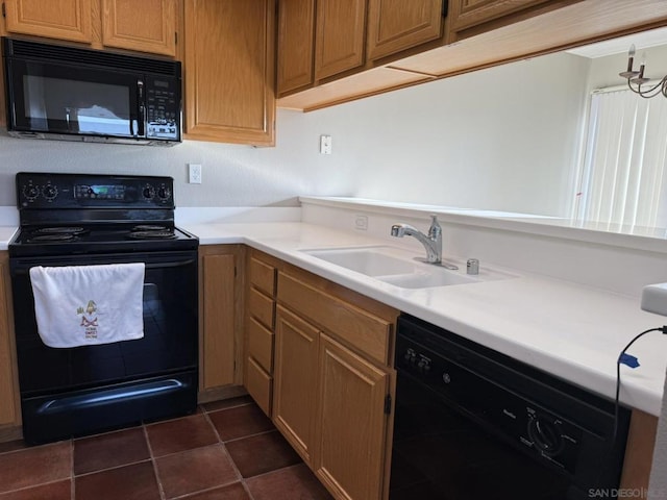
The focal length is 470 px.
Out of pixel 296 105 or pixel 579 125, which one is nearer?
pixel 296 105

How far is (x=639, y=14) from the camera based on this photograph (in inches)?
47.9

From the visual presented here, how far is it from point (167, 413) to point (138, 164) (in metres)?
1.29

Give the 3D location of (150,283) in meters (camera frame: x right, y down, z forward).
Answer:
(-0.81, 0.15, 2.08)

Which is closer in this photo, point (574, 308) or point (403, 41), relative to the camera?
point (574, 308)

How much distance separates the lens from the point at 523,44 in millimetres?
1498

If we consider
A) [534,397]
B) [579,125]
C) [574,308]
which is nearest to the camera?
[534,397]

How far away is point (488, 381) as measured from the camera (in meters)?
0.95

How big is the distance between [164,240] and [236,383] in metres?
0.83

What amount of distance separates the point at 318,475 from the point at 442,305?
0.90 meters

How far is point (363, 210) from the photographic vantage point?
244 centimetres

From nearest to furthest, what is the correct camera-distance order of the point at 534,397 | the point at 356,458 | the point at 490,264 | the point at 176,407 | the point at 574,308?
the point at 534,397 < the point at 574,308 < the point at 356,458 < the point at 490,264 < the point at 176,407

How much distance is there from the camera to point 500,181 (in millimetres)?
3773

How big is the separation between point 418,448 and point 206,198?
1978mm

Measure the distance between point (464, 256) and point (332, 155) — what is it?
4.75 feet

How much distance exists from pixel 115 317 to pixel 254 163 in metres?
1.26

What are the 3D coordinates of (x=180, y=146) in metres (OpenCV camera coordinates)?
(-0.84, -0.57, 2.60)

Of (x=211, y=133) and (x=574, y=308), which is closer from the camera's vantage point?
(x=574, y=308)

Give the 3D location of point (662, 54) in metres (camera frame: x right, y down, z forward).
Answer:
(2.78, -1.65, 3.99)

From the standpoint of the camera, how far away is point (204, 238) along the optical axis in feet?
7.18

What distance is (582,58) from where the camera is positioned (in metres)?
4.32

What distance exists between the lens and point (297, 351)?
5.91 feet

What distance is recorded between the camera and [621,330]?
100cm
